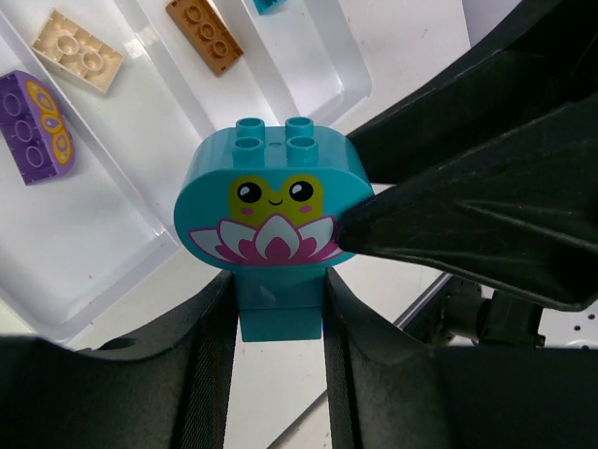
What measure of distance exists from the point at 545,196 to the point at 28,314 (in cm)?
29.8

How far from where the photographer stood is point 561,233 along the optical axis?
0.10 meters

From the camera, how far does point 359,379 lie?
67 mm

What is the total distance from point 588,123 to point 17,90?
27.0 cm

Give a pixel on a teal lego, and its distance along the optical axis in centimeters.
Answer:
[272, 210], 11.1 centimeters

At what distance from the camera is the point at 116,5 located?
0.28m

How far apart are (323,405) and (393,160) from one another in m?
0.37

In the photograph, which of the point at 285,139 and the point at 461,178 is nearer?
the point at 461,178

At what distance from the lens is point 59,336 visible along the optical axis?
24.2 cm

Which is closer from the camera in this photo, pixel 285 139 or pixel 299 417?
pixel 285 139

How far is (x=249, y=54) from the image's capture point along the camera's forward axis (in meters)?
0.34

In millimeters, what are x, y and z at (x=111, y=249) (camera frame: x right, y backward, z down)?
(-142, -284, 19)

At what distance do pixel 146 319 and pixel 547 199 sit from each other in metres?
0.29

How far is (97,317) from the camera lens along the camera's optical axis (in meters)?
0.25

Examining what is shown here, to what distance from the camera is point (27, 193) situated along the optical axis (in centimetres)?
25.0

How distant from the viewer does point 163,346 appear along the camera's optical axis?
7.3 centimetres

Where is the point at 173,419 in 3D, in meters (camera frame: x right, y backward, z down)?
(-0.021, -0.064, 0.033)

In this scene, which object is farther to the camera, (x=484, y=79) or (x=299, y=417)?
(x=299, y=417)
